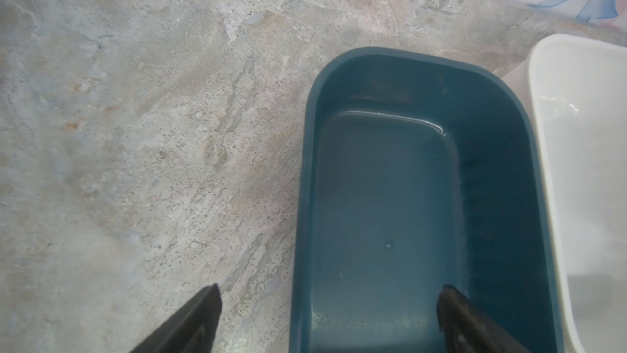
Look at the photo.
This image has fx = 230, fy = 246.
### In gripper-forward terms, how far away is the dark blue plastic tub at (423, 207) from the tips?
106 mm

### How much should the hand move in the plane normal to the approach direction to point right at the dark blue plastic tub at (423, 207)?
right by 85 mm and down by 37 mm

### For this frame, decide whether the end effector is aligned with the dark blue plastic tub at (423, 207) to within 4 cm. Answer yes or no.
no

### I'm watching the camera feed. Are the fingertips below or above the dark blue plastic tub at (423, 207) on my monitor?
below

